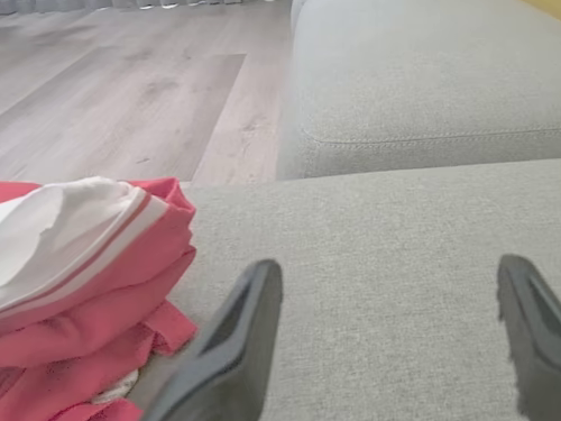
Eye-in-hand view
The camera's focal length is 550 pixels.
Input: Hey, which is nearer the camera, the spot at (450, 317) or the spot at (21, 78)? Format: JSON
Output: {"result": "spot at (450, 317)"}
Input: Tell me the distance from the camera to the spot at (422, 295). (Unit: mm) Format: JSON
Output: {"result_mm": 294}
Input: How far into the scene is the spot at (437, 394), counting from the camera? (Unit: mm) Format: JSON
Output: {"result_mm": 236}
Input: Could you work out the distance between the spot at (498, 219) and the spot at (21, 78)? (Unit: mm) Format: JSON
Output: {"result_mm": 2391}
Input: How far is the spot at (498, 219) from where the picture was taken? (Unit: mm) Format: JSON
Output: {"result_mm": 354}
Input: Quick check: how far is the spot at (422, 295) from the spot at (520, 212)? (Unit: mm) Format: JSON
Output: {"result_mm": 118}
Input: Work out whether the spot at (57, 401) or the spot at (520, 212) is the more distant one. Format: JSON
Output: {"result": "spot at (520, 212)"}
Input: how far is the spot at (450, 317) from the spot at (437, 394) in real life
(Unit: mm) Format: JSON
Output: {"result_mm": 52}
